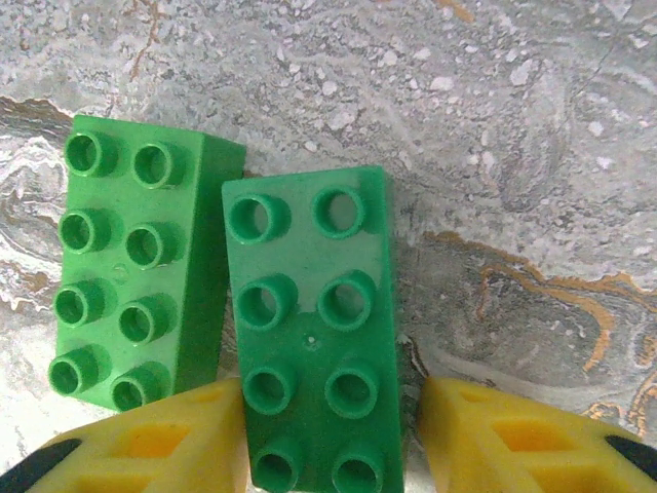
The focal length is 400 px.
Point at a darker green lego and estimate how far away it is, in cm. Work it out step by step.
Location: (308, 329)
Edge pixels: (237, 341), (395, 328)
Apparent size = sqrt((395 - 237)^2 + (341 - 328)^2) = 159 px
Actual size: about 3.1 cm
Distance = focal length * actual size / apparent size = 400 * 3.1 / 159 = 7.8 cm
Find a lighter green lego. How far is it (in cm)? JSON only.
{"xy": [133, 262], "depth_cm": 8.0}
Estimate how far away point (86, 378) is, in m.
0.087
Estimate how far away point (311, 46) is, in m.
0.091
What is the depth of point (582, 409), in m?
0.085
